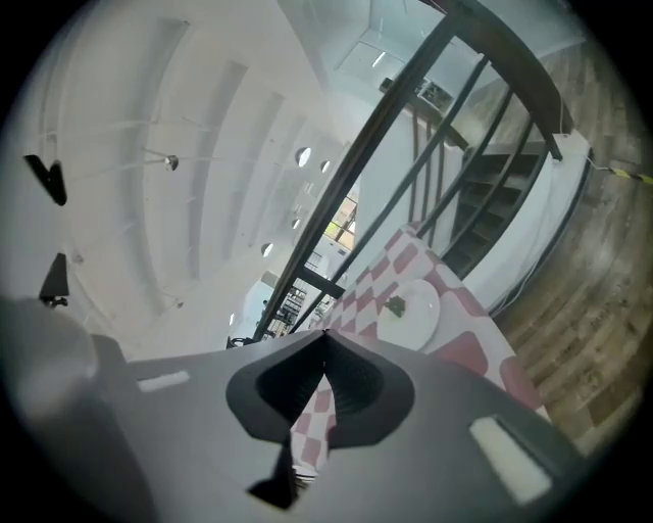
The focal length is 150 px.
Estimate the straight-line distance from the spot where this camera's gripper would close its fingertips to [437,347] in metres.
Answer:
0.206

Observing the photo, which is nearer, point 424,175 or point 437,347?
point 437,347

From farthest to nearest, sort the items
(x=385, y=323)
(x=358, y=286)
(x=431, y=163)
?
(x=431, y=163) > (x=358, y=286) > (x=385, y=323)

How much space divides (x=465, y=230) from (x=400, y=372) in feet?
2.589

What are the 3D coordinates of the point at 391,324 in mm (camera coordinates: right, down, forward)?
(141, 147, 313)

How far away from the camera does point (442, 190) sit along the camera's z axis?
165.5cm

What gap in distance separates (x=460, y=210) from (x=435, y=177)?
0.580 m

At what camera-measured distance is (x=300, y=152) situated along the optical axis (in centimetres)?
333.4

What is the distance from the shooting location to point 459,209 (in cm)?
167.0

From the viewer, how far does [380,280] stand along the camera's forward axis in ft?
1.531

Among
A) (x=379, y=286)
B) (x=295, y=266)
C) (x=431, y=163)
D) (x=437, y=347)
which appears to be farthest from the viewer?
(x=431, y=163)

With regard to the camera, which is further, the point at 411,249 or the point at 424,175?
the point at 424,175

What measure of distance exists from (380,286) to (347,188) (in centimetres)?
37.7

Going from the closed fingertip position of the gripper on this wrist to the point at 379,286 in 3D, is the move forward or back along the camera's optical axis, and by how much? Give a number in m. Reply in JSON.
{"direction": "forward", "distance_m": 0.344}

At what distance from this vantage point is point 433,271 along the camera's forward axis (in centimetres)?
27.8

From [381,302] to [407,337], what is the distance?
14.9cm

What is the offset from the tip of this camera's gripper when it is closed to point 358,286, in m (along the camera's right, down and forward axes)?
(0.128, 0.059, 0.484)

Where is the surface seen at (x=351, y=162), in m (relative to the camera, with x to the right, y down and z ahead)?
(0.088, -0.347, 0.511)

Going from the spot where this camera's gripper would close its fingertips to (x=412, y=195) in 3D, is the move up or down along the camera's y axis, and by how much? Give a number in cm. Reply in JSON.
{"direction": "up", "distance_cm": 86.0}

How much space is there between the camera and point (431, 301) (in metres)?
0.244

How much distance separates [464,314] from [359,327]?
0.300m

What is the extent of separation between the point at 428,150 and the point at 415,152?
5.194ft

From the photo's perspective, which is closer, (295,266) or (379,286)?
(379,286)

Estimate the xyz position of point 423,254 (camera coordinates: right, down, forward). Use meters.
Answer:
(0.227, -0.007, 0.330)

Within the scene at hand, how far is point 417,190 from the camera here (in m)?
1.738

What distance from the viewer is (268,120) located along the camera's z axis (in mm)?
3051

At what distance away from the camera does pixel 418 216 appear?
1.873 m
